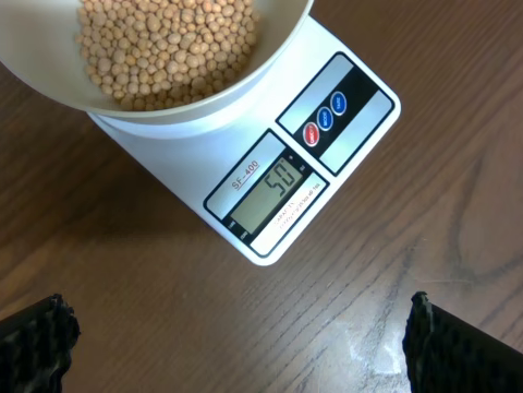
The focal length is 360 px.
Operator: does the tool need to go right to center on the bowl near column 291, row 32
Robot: yes
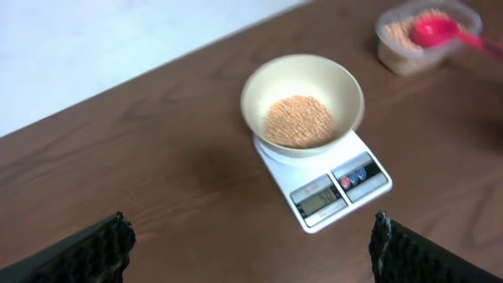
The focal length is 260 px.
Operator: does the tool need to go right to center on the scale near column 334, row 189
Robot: yes
